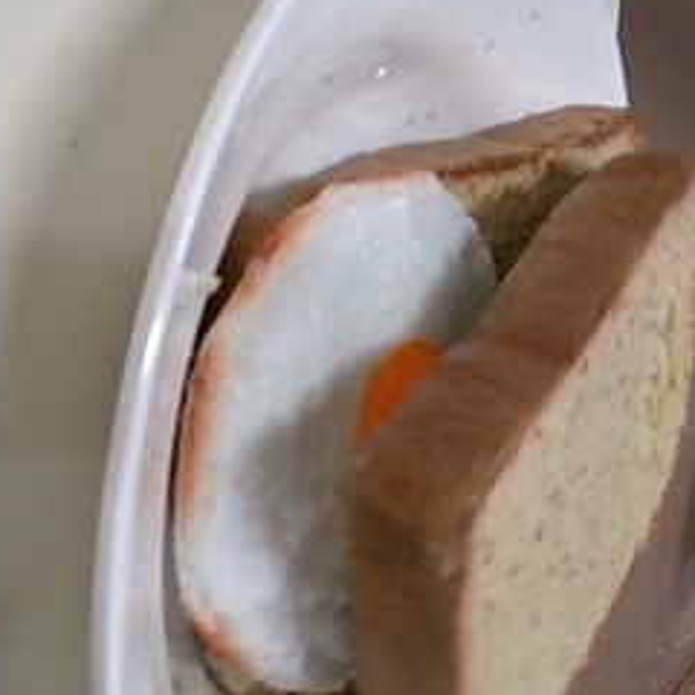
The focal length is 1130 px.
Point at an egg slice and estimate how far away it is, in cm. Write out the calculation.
Pixel: (305, 441)
Opposite edges: (223, 687), (394, 176)
Size in the image = sqrt((394 - 223)^2 + (687 - 176)^2) = 539 px
Actual size: about 8.6 cm
Depth = focal length * actual size / size in the image = 1130 * 8.6 / 539 = 18.0 cm
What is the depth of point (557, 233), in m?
0.205
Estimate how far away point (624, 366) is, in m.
0.202
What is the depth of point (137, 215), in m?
0.180
